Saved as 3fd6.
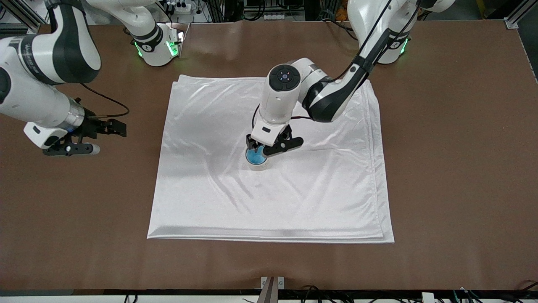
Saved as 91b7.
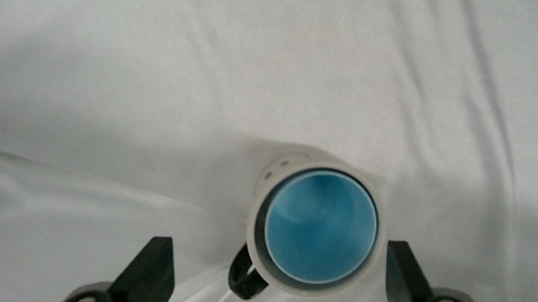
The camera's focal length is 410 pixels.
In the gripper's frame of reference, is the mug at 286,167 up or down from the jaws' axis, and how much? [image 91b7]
Up: 0.9 cm.

